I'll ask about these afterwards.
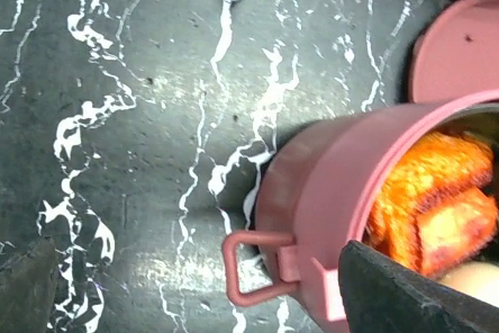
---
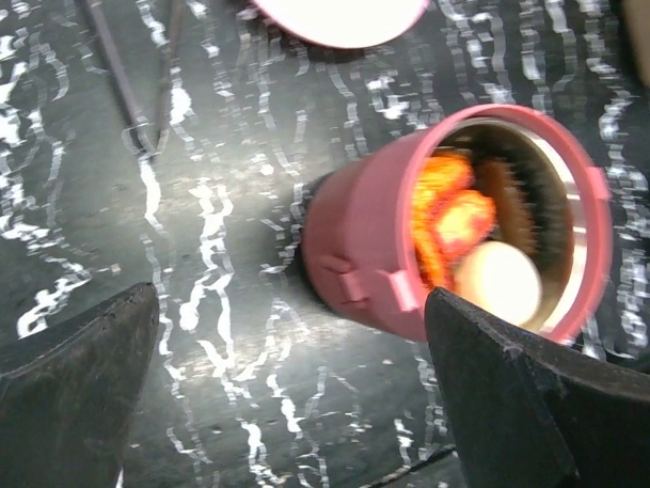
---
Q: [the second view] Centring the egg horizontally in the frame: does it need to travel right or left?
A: left
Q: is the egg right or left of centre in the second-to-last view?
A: right
